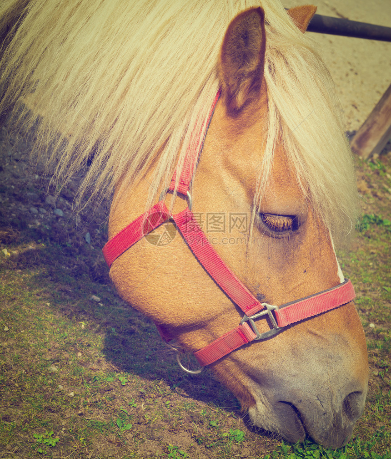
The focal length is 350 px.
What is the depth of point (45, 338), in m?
0.634
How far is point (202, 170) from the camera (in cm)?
47.0
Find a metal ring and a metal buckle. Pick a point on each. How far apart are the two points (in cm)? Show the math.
Metal ring: at (187, 196), depth ≈ 47.1 cm
Metal buckle: at (261, 314), depth ≈ 46.7 cm
Offset in the image plane ≈ 18.8 cm
Depth offset = 47.1 − 46.7 = 0.4 cm
Distance = √(offset in the image plane² + depth offset²) = √(18.8² + 0.4²) = 18.8 cm
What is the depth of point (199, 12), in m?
0.479
